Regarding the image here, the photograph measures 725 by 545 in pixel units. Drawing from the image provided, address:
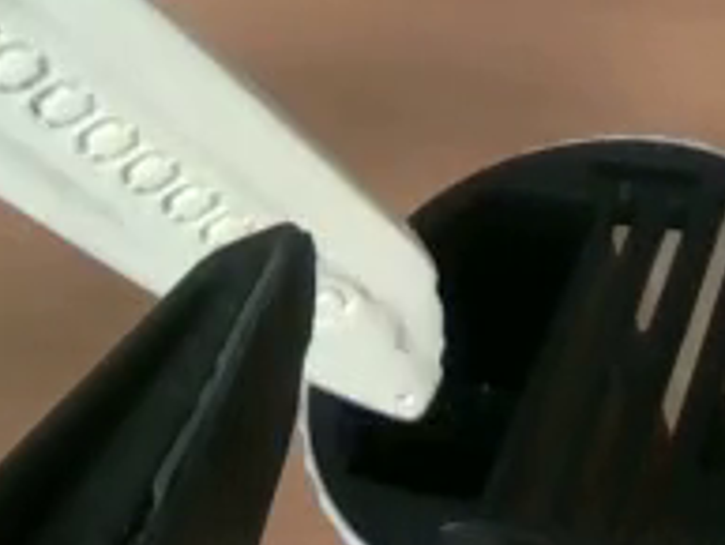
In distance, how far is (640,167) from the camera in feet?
1.102

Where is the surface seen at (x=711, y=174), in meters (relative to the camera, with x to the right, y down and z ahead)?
(0.094, -0.027, 0.325)

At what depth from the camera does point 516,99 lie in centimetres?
70.3

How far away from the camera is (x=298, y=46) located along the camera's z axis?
79.6cm

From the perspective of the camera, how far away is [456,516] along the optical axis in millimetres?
305

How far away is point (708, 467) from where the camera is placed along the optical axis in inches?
11.32

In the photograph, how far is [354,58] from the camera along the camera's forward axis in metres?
0.769

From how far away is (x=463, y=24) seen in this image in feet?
2.454

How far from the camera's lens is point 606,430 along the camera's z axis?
30.4 centimetres

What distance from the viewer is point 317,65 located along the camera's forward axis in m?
0.780
